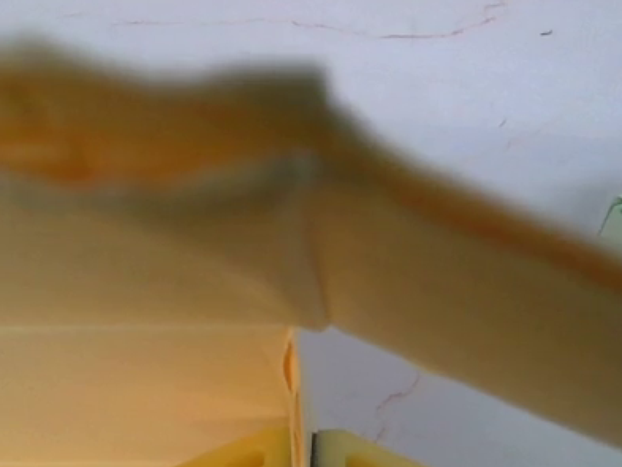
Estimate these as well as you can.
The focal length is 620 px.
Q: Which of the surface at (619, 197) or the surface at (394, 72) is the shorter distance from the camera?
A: The surface at (619, 197)
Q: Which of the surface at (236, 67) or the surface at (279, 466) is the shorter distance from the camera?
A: The surface at (279, 466)
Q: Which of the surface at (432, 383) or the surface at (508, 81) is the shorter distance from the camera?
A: The surface at (432, 383)
